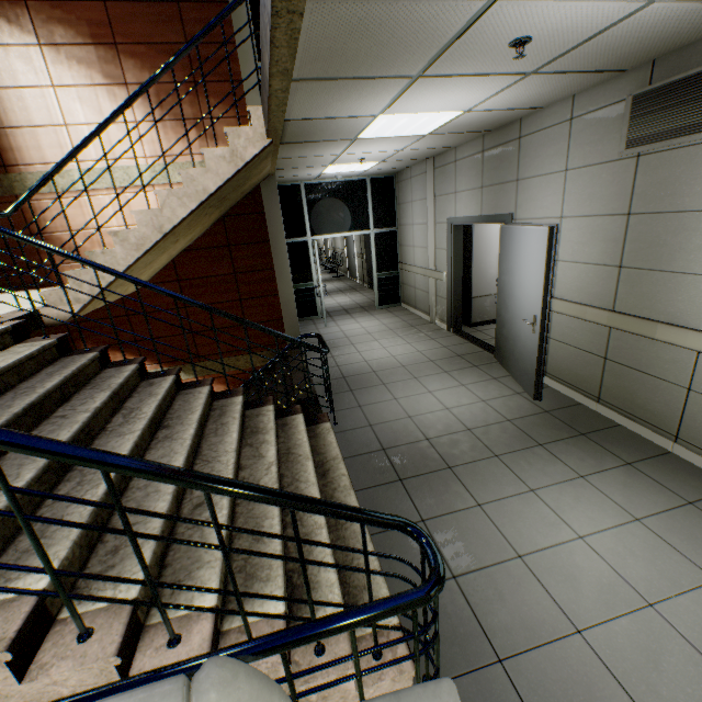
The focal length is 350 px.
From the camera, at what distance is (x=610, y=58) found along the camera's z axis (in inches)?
108

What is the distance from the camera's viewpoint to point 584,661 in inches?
73.1

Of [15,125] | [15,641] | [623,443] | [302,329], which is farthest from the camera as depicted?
[302,329]

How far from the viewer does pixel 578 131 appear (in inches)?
144

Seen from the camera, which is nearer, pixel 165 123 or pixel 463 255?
pixel 165 123

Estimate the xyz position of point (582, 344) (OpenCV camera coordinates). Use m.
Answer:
(2.68, -0.07, 4.06)

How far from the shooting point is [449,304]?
699 centimetres

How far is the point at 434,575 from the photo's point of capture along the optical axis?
53.4 inches

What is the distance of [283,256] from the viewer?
668 centimetres

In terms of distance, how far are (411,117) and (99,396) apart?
4052mm

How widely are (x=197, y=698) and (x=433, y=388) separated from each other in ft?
14.0

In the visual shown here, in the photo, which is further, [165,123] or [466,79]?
[165,123]

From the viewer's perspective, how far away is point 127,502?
2068 mm

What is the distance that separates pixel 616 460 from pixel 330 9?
4.01 metres

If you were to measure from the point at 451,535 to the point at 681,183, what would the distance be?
3.37m

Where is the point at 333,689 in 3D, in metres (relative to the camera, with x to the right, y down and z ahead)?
(-0.08, 1.59, 1.65)

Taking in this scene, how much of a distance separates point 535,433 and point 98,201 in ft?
23.8

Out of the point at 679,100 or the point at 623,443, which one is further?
the point at 623,443

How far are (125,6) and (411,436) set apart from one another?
7273 mm

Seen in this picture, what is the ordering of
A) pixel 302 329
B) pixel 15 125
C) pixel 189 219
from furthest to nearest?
pixel 302 329 > pixel 15 125 > pixel 189 219

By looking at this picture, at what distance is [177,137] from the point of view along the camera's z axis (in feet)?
18.9

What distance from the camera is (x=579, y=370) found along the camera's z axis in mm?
4168

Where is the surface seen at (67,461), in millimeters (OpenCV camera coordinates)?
(-908, 353, 1124)
